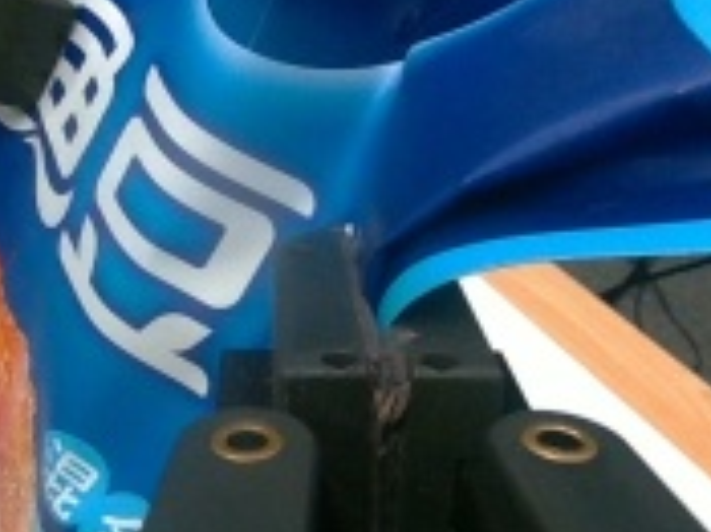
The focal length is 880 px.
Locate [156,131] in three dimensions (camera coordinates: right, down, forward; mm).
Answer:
(-32, -21, 136)

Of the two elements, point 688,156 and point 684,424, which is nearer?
point 688,156

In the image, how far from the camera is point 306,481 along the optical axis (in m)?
0.066

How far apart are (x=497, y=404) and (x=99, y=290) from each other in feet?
0.257

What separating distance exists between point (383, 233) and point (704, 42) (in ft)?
0.118

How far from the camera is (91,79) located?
14.4 centimetres

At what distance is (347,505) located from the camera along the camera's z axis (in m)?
0.080

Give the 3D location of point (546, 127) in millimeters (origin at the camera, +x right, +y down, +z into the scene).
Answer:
(18, -13, 87)

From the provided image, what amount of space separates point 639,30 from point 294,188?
1.72 inches

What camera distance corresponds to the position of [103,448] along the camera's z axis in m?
0.136

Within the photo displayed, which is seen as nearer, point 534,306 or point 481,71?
point 481,71

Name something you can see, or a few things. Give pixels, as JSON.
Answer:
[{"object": "bag", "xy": [461, 42]}]

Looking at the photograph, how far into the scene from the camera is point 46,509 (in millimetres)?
156

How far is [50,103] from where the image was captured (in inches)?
5.90

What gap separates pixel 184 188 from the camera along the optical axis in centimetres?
12.4

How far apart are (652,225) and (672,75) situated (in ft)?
0.045

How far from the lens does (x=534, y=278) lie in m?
0.558

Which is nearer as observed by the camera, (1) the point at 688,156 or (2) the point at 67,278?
(1) the point at 688,156
